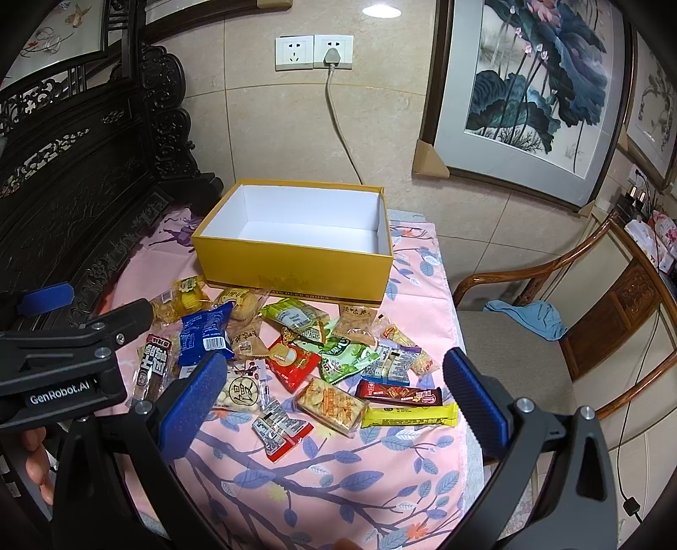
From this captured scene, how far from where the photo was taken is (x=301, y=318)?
0.382 meters

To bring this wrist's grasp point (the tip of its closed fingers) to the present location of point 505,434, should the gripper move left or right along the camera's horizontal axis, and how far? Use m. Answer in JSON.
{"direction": "right", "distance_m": 0.052}

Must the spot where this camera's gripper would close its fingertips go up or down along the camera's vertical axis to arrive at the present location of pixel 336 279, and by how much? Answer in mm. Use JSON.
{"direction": "up", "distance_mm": 34}

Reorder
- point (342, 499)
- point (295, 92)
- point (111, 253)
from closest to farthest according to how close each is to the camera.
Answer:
point (342, 499), point (111, 253), point (295, 92)

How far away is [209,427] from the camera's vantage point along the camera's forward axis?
0.285m

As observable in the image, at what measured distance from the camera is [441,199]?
0.663m

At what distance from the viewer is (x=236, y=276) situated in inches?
16.83

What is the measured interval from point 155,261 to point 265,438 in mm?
478

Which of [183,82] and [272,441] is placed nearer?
[272,441]

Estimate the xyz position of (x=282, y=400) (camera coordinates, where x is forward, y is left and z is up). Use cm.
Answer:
(32.8, 7.3, -17.0)

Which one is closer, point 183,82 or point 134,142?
point 183,82

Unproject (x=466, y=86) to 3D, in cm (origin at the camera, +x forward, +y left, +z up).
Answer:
(40.7, -29.0, 42.3)

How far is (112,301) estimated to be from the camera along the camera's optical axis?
15.43 inches

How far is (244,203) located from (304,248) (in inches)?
11.79

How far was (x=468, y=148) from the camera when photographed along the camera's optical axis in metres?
0.519

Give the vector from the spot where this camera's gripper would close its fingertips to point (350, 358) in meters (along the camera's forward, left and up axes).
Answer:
(0.228, -0.020, -0.080)

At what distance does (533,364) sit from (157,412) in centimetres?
90.7

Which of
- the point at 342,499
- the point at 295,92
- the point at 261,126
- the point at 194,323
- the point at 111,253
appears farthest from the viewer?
the point at 261,126

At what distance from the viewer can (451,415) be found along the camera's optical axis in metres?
0.298

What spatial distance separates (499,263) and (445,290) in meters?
0.503

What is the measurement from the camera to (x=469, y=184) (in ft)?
2.034

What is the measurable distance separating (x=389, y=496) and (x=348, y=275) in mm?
324

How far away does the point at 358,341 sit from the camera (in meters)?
0.378

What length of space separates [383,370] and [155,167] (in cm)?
71.3

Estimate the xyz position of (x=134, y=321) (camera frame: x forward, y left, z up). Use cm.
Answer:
(10.1, 10.2, -2.2)

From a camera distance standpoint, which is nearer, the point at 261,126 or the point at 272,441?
the point at 272,441

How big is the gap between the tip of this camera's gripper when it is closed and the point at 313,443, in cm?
24.1
